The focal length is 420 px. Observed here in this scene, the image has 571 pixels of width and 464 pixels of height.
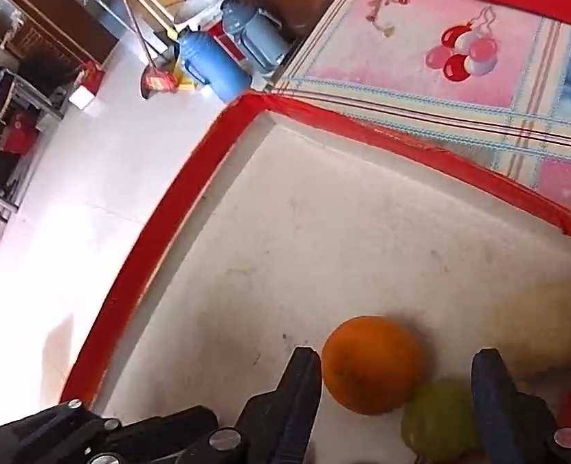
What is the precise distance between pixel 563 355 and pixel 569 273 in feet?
0.130

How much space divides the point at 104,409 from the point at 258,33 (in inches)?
56.02

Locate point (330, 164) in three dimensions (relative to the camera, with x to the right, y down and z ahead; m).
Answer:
(0.022, -0.033, 0.206)

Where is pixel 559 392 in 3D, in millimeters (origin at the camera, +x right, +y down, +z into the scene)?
(91, 56, 114)

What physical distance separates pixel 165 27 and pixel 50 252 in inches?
54.03

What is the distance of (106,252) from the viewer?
1.788 meters

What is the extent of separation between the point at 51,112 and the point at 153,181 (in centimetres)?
219.8

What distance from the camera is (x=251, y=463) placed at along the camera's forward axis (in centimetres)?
7.4

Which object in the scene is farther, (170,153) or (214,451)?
(170,153)

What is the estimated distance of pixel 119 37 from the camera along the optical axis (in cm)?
320.1

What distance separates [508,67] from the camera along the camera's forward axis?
18.4 cm

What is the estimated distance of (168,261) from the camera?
0.230 meters

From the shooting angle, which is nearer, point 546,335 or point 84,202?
point 546,335

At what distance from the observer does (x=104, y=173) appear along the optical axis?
6.956ft

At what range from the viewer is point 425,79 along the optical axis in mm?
208

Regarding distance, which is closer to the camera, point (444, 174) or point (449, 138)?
point (444, 174)

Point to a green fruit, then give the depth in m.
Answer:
[440,419], 0.119 m

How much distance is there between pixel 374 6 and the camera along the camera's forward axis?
0.811 ft
